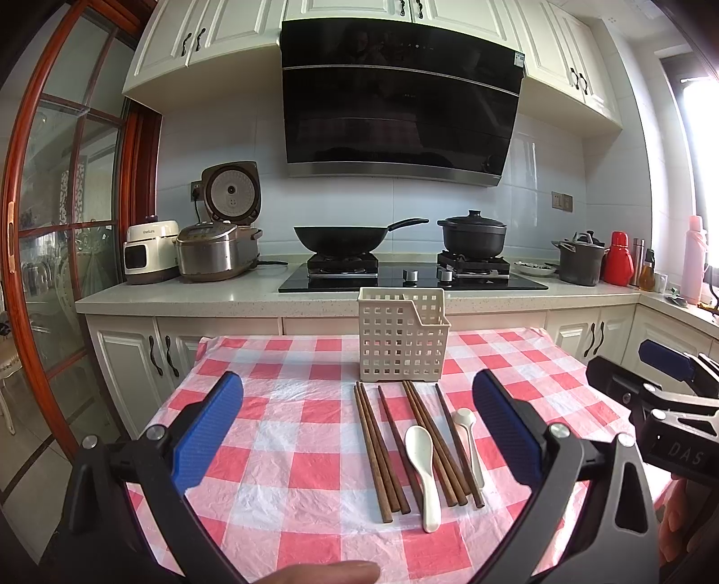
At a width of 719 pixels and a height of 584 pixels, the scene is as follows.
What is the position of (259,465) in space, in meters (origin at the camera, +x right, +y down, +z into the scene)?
(-0.118, 0.202, 0.270)

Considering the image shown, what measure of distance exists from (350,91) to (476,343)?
913 mm

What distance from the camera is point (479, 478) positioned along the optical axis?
24.0cm

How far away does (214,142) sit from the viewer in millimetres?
1027

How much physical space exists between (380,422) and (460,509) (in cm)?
17.6

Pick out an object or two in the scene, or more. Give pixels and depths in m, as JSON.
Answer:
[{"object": "basket", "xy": [402, 339], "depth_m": 0.437}]

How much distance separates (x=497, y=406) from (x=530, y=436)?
0.023 meters

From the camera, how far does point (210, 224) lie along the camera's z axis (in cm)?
79.5

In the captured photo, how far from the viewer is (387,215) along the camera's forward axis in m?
1.174

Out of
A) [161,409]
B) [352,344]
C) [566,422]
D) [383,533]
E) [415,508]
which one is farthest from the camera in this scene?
[352,344]

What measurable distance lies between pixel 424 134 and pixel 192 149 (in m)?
1.061

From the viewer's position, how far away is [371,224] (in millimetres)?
1181

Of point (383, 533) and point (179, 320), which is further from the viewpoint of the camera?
point (179, 320)

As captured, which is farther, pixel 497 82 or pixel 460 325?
pixel 497 82

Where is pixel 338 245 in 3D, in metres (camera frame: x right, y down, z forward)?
(-0.061, -0.149, 0.821)

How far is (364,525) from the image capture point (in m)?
0.200

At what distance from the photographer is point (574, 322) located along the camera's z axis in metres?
0.714

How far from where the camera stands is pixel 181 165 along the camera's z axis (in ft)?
3.423
